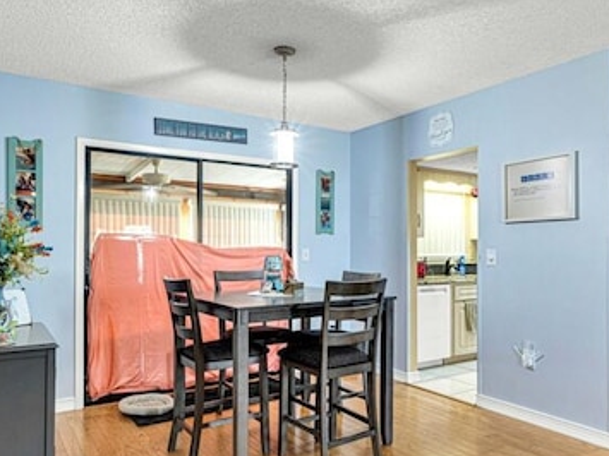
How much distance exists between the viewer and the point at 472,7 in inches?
109

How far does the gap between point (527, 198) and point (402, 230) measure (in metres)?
1.38

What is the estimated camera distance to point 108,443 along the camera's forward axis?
3374 mm

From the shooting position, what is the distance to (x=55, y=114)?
4167 millimetres

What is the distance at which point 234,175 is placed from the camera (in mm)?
4974

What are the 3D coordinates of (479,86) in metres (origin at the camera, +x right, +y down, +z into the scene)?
(1.35, -1.08, 4.06)

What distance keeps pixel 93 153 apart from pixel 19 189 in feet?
1.99

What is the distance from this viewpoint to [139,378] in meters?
4.27

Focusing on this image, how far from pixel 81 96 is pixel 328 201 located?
239cm

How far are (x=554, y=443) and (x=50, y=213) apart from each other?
383cm

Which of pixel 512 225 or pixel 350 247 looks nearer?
pixel 512 225

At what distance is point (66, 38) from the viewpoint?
10.9 feet

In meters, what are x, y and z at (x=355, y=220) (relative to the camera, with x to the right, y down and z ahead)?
(0.54, -0.08, 5.50)

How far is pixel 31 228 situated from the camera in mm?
2638

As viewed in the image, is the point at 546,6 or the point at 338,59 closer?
the point at 546,6

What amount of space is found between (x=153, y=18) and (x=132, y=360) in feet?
8.38

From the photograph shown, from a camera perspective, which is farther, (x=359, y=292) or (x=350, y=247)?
(x=350, y=247)

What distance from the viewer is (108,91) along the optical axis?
4356mm

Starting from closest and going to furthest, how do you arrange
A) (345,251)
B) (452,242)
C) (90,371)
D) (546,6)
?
(546,6), (90,371), (345,251), (452,242)

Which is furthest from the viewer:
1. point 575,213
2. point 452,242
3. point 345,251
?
point 452,242

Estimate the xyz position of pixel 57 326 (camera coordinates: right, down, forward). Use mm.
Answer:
(-1808, 731, 4096)

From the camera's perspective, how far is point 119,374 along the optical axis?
4.22m

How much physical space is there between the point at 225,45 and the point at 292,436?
2.50 m
